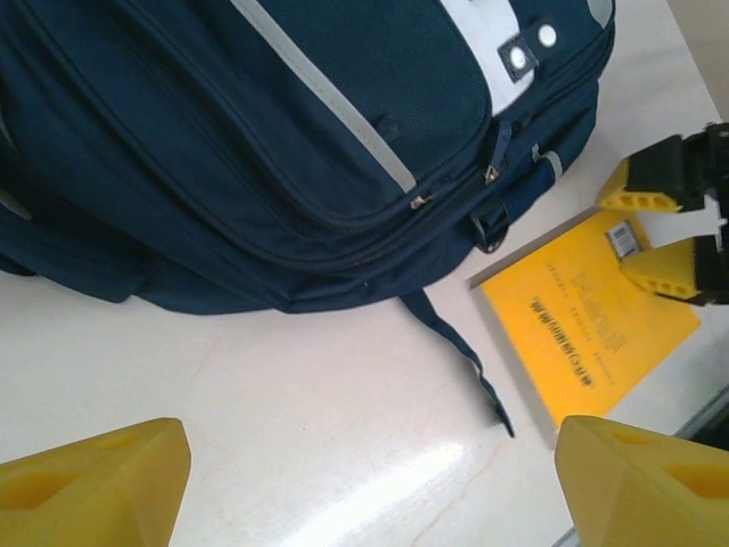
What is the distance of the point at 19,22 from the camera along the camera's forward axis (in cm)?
19.4

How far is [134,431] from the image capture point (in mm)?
84

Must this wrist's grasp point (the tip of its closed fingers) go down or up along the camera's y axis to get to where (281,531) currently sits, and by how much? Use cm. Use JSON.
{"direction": "down", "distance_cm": 11.7}

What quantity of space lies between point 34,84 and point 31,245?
7.2cm

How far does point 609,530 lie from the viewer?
0.247 feet

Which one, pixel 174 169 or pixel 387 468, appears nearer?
pixel 174 169

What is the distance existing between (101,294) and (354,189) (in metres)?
0.142

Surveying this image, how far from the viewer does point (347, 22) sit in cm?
23.7

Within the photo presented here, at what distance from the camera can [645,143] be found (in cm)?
48.6

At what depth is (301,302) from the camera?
24.5cm

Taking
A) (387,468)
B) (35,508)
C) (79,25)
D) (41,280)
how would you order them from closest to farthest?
(35,508), (79,25), (41,280), (387,468)

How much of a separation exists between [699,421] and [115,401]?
19.68 inches

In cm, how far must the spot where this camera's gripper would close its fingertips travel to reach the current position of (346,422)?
20.7

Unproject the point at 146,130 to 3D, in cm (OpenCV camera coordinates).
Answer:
(-9.8, -6.4, 20.0)

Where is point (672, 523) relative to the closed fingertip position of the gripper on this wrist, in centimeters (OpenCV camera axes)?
(4.0, -0.1, -3.3)

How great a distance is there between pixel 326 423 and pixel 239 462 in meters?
0.056

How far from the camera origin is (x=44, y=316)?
0.778 feet

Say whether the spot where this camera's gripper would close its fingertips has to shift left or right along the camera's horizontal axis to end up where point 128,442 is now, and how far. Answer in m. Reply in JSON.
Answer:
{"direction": "left", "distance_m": 0.044}

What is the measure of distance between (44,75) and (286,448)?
22.8cm

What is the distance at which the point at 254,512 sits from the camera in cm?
25.8

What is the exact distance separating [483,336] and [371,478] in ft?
0.439

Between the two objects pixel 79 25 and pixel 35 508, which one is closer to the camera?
pixel 35 508

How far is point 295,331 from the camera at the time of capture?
290 millimetres

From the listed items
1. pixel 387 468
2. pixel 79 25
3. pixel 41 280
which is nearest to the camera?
pixel 79 25

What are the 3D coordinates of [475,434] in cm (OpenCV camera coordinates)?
(8.1, 11.8, 32.7)

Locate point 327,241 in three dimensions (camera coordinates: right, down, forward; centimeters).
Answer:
(-1.9, -1.6, 23.1)

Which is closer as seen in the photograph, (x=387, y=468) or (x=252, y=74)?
(x=252, y=74)
